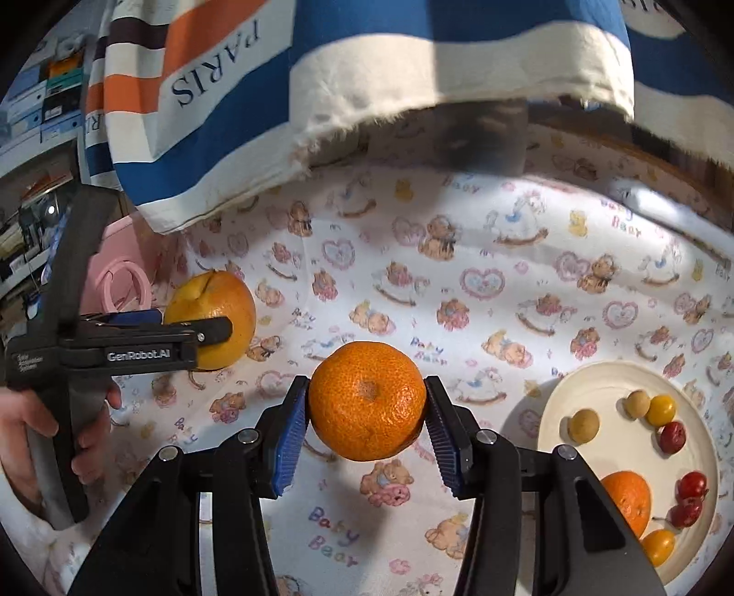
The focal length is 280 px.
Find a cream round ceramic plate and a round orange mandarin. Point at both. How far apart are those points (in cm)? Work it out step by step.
Cream round ceramic plate: at (592, 381), depth ≈ 16.3 cm
Round orange mandarin: at (367, 408), depth ≈ 9.6 cm
Offset in the image plane ≈ 17.8 cm
Depth offset = 16.3 - 9.6 = 6.7 cm
Total distance = sqrt(offset in the image plane^2 + depth offset^2) = sqrt(17.8^2 + 6.7^2) = 19.0 cm
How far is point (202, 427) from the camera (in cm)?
17.2
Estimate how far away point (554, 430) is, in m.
0.142
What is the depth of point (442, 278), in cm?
22.4
